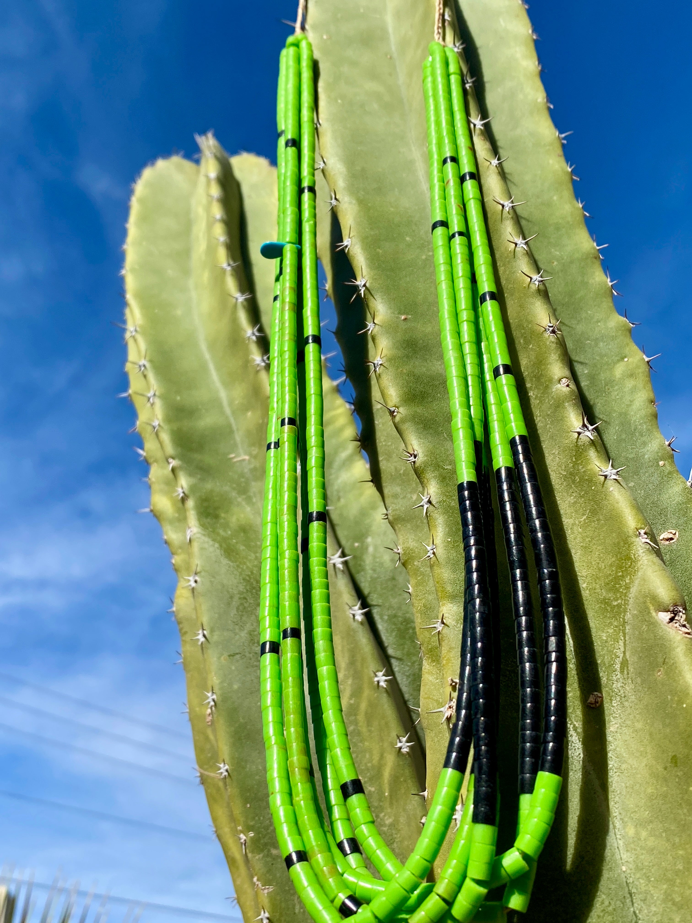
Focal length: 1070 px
- distance camera the cactus arm @ x=226, y=520
(in cm) Just the number.
= 41.7
- Is the point at x=232, y=637 in excess of 18 centimetres from the lens?
= Yep
- What's the spatial distance between the cactus arm @ x=226, y=520 and the point at x=350, y=645, in cm? Just the number.
= 8.1
- Find the distance between the point at x=613, y=733 and the camera. (in cm) Just the number.
= 29.2
- From the camera, how far is the point at x=350, y=645, in cm? Just the number.
= 36.5
- Guess how far the point at x=662, y=655 is from the lens. (in cm) Just the number.
= 28.9
- Please give distance of the point at x=662, y=655 from the point at x=613, y=733. (in cm) Just the number.
= 2.5
